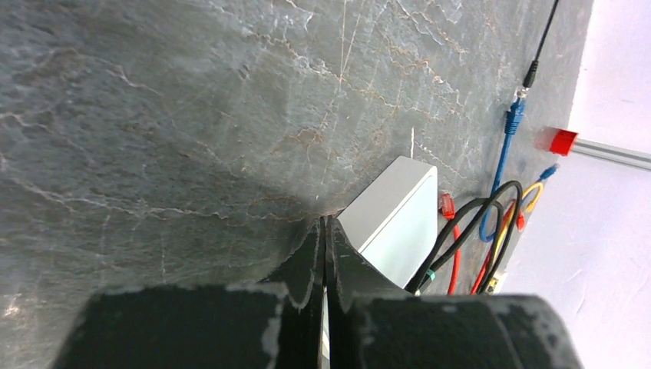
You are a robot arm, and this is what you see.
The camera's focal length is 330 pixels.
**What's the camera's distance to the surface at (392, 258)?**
In this image, the depth of the surface at (392, 258) is roughly 175mm.

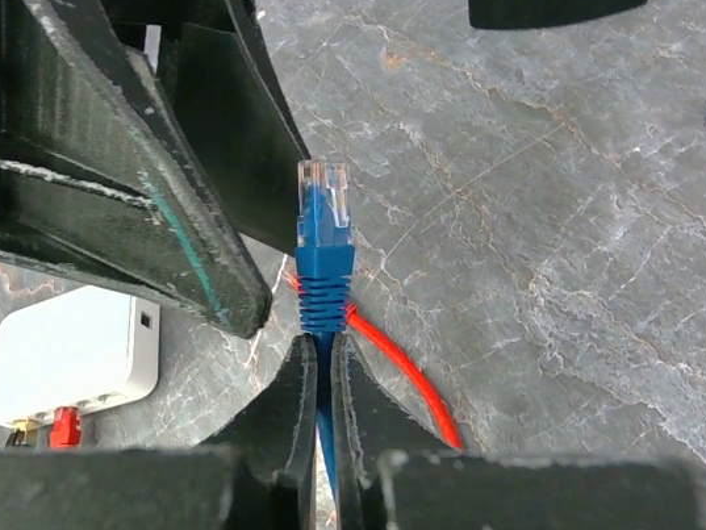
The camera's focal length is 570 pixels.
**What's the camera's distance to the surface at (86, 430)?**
In this image, the depth of the surface at (86, 430) is roughly 311mm.

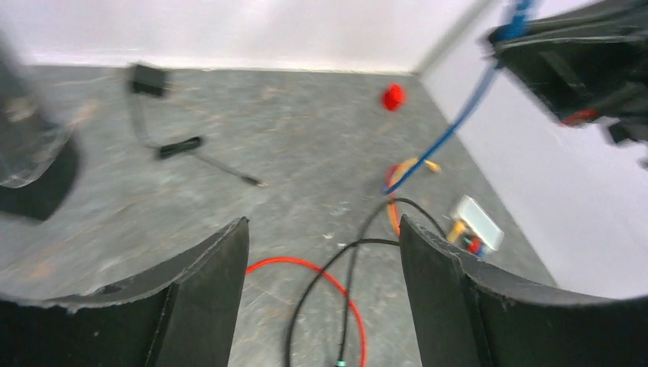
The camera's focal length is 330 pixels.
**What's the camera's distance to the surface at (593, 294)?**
In this image, the depth of the surface at (593, 294) is roughly 736mm.

